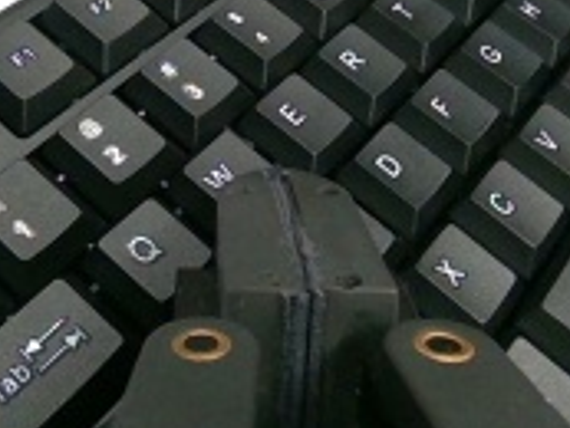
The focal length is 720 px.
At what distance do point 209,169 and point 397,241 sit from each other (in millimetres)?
33

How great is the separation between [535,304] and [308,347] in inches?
2.41

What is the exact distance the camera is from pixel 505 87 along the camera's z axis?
0.475ft

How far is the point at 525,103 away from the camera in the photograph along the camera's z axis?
0.149 metres

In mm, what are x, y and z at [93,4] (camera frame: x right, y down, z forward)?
(-35, -38, 127)

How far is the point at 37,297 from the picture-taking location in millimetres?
101

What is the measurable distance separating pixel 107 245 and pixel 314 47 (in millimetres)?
61

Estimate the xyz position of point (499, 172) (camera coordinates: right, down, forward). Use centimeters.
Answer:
(3.8, -0.8, 13.3)

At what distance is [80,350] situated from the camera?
0.099m

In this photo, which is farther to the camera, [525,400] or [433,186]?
[433,186]

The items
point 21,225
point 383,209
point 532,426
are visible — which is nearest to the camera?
point 532,426

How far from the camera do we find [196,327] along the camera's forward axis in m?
0.071

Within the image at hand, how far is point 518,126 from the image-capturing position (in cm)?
14.6

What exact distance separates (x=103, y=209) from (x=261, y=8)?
5.2 cm

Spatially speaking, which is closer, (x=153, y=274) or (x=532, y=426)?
(x=532, y=426)

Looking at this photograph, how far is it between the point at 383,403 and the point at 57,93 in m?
0.078

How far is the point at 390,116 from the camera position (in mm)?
141

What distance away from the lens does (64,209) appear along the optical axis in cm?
10.8

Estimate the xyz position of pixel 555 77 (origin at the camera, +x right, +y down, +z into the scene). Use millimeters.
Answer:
(56, -29, 155)

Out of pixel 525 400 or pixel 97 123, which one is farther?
pixel 97 123

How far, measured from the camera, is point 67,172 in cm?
11.5

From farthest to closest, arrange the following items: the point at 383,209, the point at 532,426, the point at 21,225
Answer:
the point at 383,209 → the point at 21,225 → the point at 532,426
